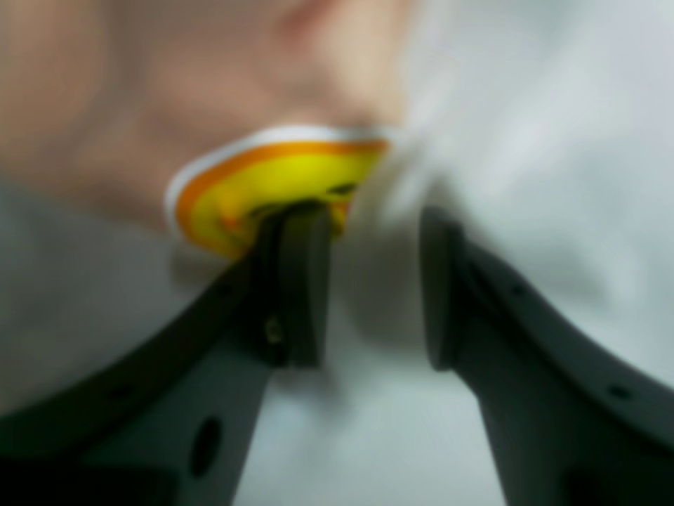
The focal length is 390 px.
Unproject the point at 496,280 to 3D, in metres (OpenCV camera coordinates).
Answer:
(0.034, 0.006, 0.078)

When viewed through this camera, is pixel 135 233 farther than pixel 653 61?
Yes

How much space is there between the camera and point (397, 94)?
0.12 meters

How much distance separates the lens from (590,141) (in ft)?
0.37

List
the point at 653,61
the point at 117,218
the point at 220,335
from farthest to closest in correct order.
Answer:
the point at 117,218, the point at 653,61, the point at 220,335

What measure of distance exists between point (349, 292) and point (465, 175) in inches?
2.24

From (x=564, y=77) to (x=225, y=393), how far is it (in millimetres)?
129

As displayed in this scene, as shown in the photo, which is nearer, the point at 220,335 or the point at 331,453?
the point at 220,335

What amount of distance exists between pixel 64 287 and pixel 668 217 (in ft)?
0.73

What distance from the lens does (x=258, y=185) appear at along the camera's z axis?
0.416ft

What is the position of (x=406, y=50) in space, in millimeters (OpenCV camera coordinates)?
(23, -66, 123)

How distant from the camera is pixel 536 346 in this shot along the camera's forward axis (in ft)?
0.20

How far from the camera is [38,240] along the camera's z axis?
0.17 metres

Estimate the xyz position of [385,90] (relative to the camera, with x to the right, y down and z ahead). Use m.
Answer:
(0.016, -0.052, 0.122)

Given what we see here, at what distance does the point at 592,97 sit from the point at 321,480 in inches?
6.49

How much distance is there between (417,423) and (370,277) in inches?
2.20

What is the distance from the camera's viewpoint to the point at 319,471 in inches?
5.87

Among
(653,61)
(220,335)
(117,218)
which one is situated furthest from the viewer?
(117,218)

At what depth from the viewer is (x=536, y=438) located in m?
0.06

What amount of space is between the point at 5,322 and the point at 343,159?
0.533 ft

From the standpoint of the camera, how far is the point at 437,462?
0.14 metres

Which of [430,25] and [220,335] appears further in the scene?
[430,25]

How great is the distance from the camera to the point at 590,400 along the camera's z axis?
0.05 meters
